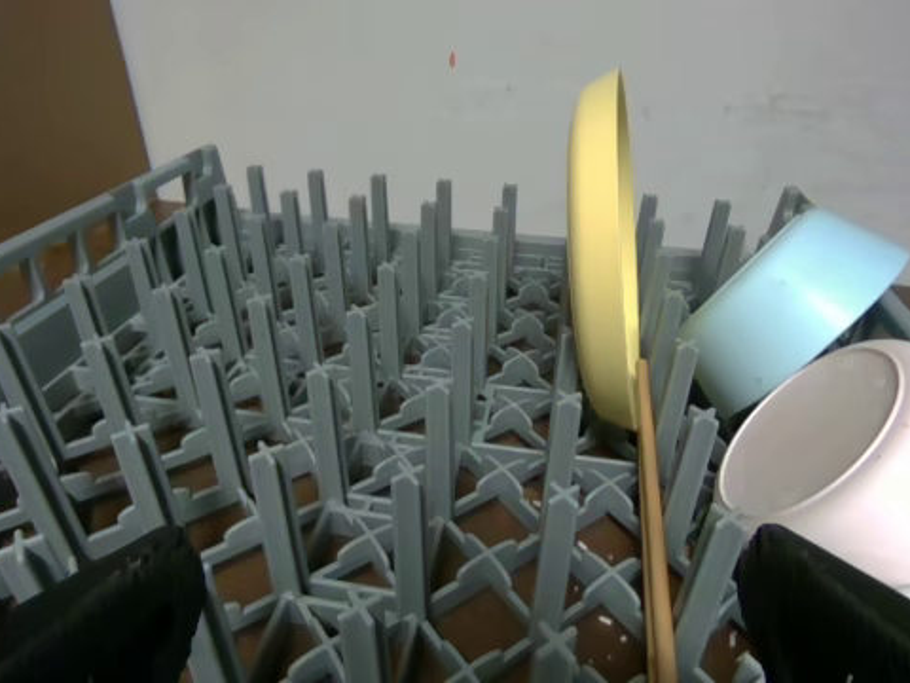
On which side, left or right, of the fingers is the bowl near (x=814, y=277)? Reply in plain English.
Going by the photo, right.
find the forward offset of the bowl near (x=814, y=277) from the fingertips along the approach axis
Reply in plain English.
Around 18.5cm to go.
